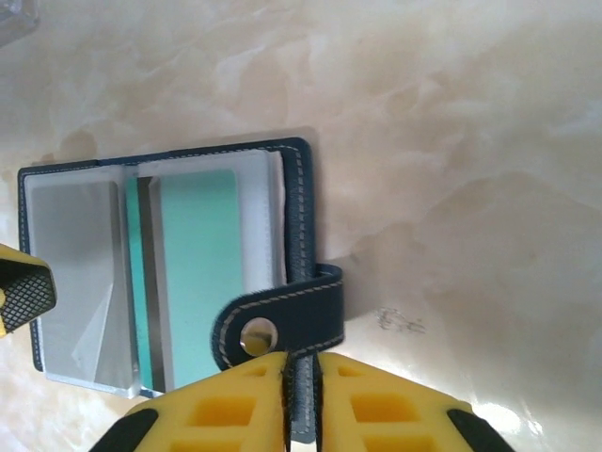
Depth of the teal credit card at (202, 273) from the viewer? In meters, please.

Somewhere near 0.132m.

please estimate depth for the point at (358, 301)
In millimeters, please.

Around 121mm.

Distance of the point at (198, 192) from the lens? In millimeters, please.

132mm.

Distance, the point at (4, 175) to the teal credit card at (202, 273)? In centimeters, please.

The distance is about 14.7cm.

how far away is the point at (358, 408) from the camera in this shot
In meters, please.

The depth is 0.070m.

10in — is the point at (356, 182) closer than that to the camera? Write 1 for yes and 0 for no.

1

